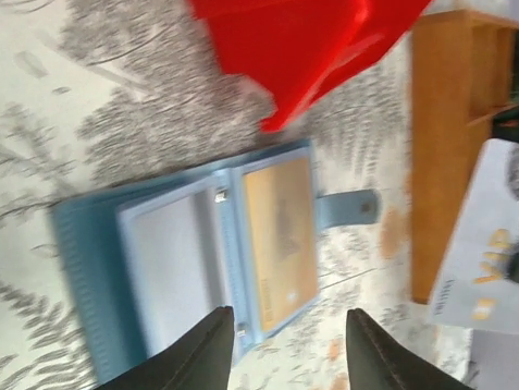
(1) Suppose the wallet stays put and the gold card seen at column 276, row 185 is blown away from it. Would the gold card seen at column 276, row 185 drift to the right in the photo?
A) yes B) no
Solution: A) yes
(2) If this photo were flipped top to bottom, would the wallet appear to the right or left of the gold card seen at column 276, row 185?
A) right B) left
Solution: B) left
